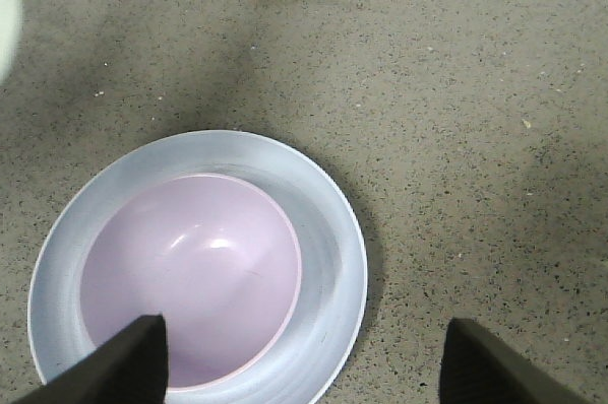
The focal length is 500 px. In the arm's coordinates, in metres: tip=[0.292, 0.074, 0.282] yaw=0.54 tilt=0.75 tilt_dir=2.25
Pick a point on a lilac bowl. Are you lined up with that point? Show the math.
Lilac bowl: at (199, 251)
Going straight down, the gripper lands at: (344, 395)
Offset right in the picture: about -0.101 m
Offset up in the picture: about 0.096 m
Picture right, in the arm's axes = (cos(yaw), sin(yaw)) = (cos(0.54), sin(0.54)) = (0.858, 0.514)
Picture up, in the arm's axes = (-sin(yaw), cos(yaw)) = (-0.514, 0.858)
Move = offset right * picture right + offset up * picture up = -0.101 * (0.858, 0.514) + 0.096 * (-0.514, 0.858) = (-0.136, 0.030) m
Target = tip + move = (0.292, 0.074) + (-0.136, 0.030) = (0.156, 0.104) m
Length of the move = sqrt((-0.136)^2 + 0.030^2) = 0.139 m
Lined up (within 0.02 m)? 0.139 >= 0.02, so no
